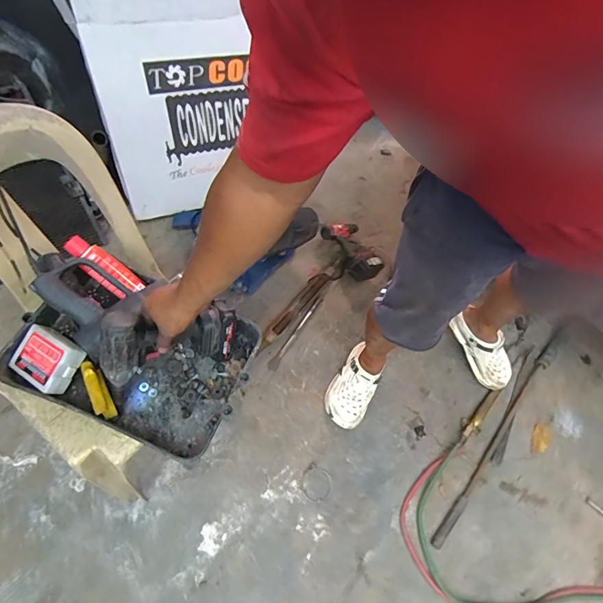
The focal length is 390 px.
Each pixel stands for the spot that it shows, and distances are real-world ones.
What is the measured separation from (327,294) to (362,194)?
1.553ft

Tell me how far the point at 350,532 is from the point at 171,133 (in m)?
1.29

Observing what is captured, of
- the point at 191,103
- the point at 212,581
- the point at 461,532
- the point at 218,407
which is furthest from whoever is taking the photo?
the point at 191,103

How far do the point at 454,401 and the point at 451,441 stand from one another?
133 millimetres

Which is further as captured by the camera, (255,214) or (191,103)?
(191,103)

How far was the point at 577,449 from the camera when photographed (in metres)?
1.22

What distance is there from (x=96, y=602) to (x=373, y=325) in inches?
35.06

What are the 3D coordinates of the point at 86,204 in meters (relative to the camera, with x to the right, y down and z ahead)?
(-0.698, -0.315, 1.269)

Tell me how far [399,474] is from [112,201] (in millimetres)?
1015

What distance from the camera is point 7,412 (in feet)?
3.35

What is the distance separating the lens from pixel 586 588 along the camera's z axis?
1.03 meters

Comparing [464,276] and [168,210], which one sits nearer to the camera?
[464,276]

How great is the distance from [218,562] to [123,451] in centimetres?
47.1

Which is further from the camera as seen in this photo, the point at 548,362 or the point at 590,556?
the point at 548,362

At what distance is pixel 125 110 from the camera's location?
1.14 metres

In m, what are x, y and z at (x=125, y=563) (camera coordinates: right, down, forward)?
(-0.418, 0.621, 0.926)

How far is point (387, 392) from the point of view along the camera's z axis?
1.24m

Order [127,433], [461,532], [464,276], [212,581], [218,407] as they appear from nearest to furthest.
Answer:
[464,276] → [127,433] → [218,407] → [212,581] → [461,532]

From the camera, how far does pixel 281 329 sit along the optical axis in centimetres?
124.8

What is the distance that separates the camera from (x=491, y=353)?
1.23 m

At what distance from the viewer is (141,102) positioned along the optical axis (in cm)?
115.5

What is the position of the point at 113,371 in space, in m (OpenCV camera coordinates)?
(-0.309, 0.115, 0.641)

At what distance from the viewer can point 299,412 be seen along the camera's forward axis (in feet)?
3.83
